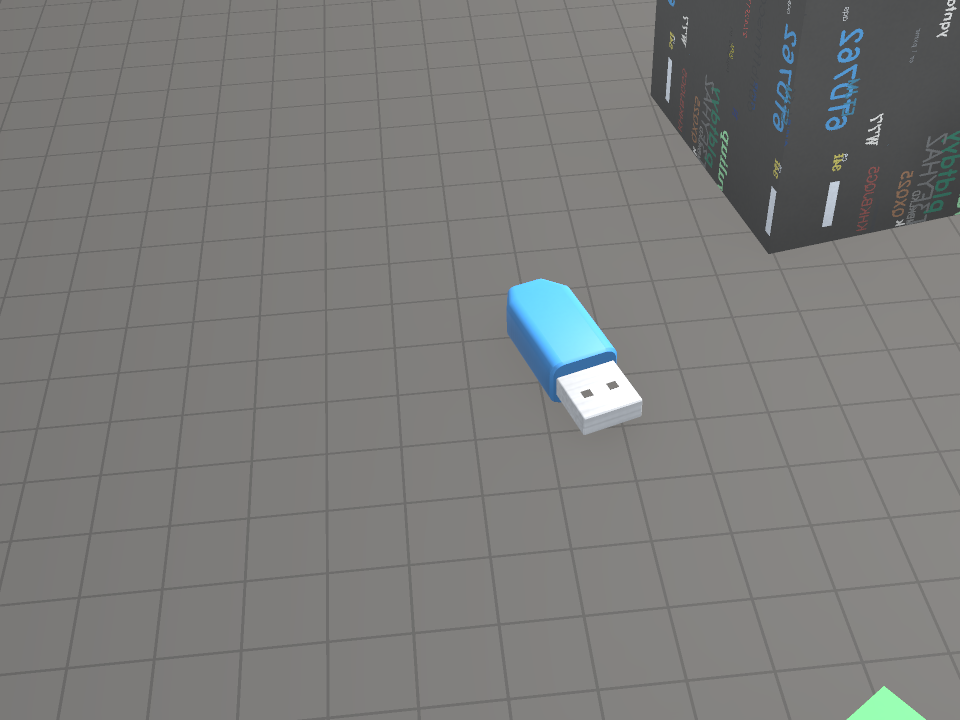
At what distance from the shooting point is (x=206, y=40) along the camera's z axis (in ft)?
1.149

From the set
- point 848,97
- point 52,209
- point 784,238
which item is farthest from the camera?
point 52,209

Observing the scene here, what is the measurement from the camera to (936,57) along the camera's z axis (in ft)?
0.806

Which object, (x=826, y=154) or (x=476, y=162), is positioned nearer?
(x=826, y=154)

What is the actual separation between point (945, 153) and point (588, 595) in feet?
0.424

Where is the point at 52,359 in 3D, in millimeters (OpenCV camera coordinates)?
(-87, 0, 253)

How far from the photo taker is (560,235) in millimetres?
277

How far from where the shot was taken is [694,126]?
0.294 metres

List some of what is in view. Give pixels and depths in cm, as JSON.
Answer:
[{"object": "plug", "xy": [570, 355], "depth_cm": 23.3}]

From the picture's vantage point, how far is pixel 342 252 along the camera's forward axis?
0.276 metres

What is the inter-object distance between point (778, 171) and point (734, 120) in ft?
0.071

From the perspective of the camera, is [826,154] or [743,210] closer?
[826,154]

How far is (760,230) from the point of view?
0.270m

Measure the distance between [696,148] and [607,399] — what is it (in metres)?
0.093

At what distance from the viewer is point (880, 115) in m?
0.251

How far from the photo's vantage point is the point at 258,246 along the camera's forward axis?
0.278 meters

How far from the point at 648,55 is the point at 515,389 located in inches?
5.26

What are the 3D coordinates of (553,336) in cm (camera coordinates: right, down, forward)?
(1.4, -0.4, 23.7)
